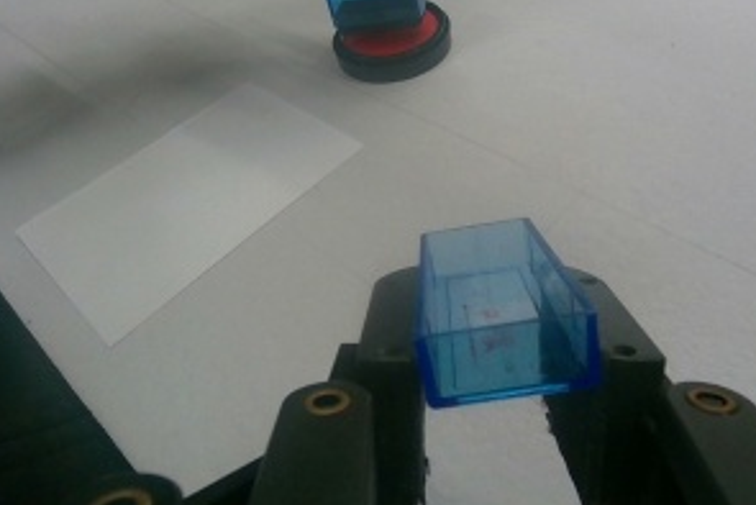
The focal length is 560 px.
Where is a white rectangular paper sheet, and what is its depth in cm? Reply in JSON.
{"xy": [142, 229], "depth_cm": 26.9}
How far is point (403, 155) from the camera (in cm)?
27.4
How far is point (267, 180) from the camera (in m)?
0.28
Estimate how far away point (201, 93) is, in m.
0.33
